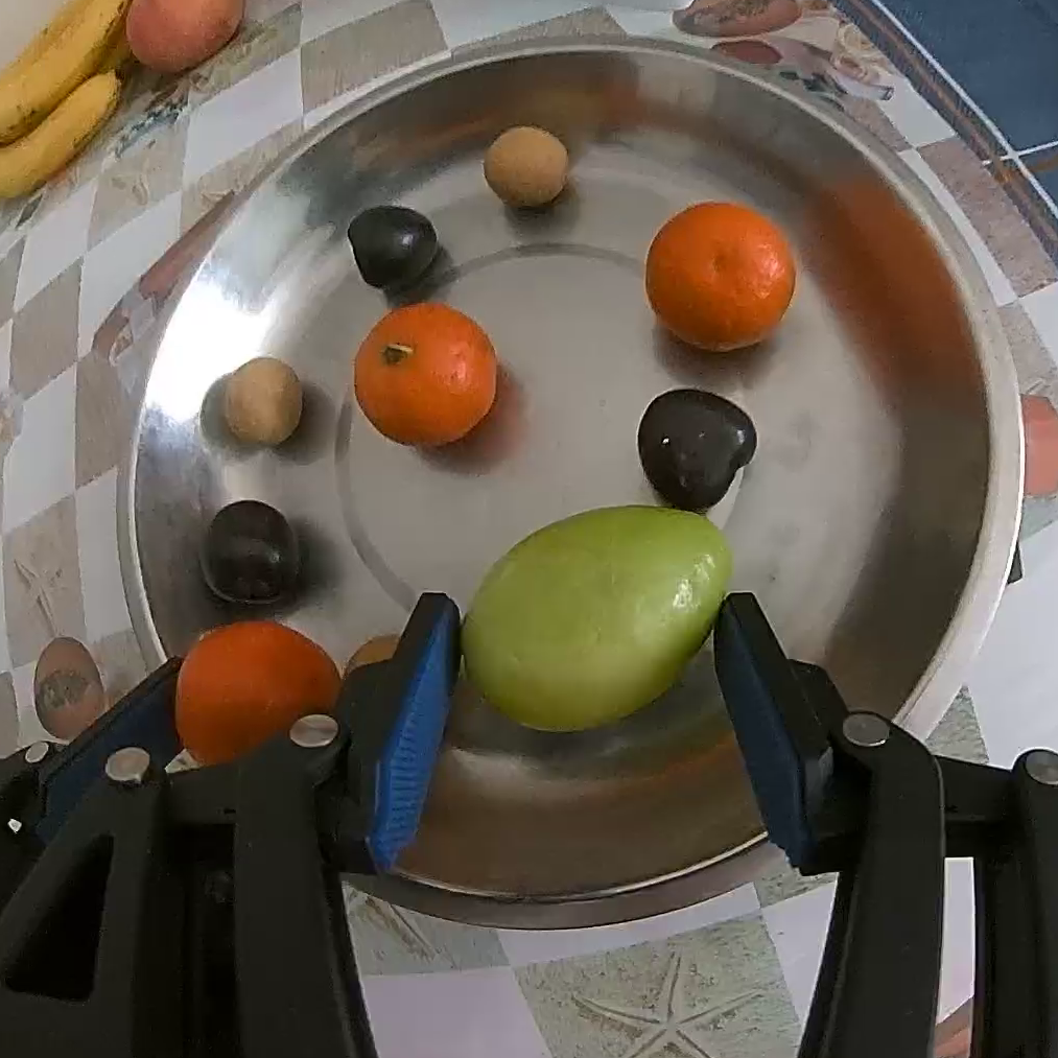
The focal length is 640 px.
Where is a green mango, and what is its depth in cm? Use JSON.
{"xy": [586, 620], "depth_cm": 10.5}
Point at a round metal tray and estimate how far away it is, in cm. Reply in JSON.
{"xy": [871, 521], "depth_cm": 14.3}
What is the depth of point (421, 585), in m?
0.163
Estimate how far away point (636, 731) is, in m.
0.142
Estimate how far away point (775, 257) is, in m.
0.141
